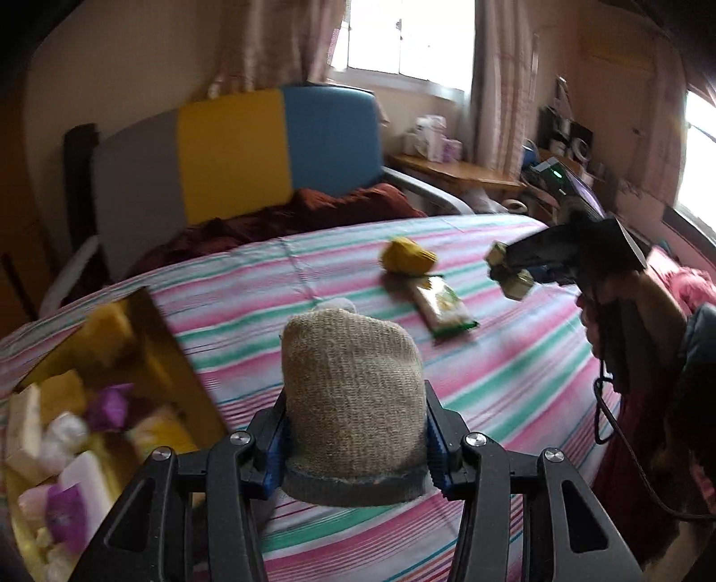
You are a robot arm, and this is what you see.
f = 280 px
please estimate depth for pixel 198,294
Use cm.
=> Depth: 33.1 centimetres.
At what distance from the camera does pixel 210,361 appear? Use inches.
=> Its depth is about 9.7 inches.
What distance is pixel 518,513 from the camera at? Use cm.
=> I'd say 13.5 centimetres.
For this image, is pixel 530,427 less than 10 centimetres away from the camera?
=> No.
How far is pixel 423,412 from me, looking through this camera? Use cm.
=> It's 9.3 centimetres away.
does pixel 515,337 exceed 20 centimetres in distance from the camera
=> Yes.
